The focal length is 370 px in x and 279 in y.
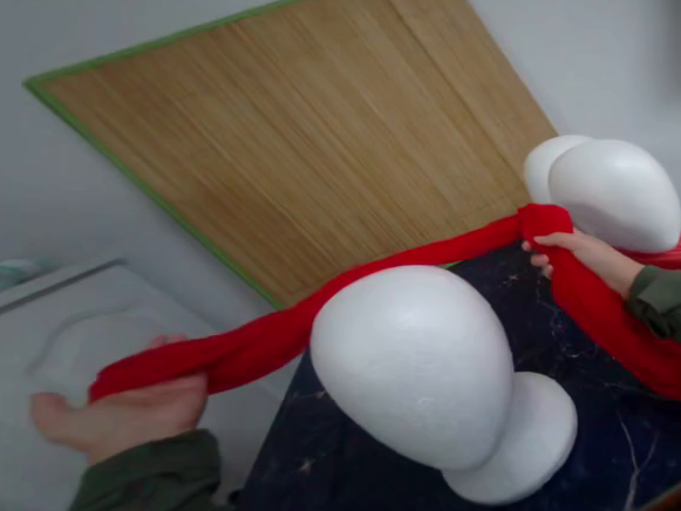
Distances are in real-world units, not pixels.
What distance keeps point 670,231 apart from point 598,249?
0.175 m

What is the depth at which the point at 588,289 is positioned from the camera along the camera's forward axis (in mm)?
287

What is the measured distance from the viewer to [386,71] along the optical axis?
80.2cm

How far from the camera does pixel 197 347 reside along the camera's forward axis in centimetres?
47.4

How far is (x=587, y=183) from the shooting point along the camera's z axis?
38.5 centimetres

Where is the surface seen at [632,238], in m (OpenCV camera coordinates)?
(0.337, -0.017, 0.364)

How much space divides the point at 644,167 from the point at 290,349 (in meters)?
0.469

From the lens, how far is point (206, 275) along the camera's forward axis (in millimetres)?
1076

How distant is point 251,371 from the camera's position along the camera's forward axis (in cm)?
45.6

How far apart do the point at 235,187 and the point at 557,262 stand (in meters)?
0.785

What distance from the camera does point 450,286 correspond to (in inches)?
13.94

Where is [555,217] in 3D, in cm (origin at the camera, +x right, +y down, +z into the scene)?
(20.9, -4.7, 34.2)

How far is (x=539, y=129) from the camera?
2.510ft

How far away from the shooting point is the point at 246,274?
1.062 m

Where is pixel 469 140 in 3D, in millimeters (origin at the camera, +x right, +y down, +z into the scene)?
(269, -352, 816)
